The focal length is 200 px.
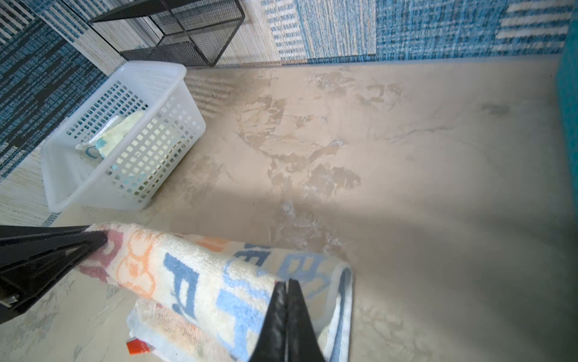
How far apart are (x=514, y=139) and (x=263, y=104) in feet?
1.075

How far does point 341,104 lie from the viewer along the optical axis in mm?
297

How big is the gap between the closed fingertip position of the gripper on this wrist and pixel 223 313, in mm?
52

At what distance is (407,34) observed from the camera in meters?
0.292

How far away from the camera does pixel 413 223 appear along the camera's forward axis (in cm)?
19.0

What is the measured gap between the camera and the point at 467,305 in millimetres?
151

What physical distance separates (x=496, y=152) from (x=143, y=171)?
17.68 inches

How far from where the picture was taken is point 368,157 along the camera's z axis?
0.785ft

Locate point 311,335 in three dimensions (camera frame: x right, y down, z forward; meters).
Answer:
(0.008, 0.046, 0.063)

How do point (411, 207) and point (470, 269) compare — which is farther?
point (411, 207)

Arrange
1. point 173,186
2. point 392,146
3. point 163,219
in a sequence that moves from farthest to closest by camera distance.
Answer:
1. point 173,186
2. point 163,219
3. point 392,146

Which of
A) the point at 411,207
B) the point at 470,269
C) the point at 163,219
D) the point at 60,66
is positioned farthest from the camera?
the point at 60,66

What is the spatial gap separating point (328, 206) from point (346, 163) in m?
0.056

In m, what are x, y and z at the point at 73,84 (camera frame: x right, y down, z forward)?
(-0.542, -0.223, 0.519)

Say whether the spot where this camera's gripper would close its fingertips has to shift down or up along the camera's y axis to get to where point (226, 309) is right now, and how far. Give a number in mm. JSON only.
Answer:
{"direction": "down", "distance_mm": 23}

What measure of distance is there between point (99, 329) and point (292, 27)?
1.749 feet

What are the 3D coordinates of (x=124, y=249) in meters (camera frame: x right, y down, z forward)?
(-0.144, 0.059, 0.181)

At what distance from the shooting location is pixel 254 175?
29.8 centimetres

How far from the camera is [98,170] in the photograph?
10.49 inches

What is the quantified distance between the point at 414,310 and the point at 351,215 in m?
0.088

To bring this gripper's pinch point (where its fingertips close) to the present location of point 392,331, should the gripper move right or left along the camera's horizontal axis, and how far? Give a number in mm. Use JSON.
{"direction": "right", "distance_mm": 85}

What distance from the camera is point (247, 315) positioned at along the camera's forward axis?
11.4 centimetres

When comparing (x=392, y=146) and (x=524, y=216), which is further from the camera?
(x=392, y=146)

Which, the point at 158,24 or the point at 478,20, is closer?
the point at 478,20

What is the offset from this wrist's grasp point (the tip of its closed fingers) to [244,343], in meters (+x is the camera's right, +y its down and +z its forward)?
(-0.022, 0.035, 0.019)

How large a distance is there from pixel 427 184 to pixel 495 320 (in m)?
0.106

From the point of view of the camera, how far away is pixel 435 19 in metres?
0.264
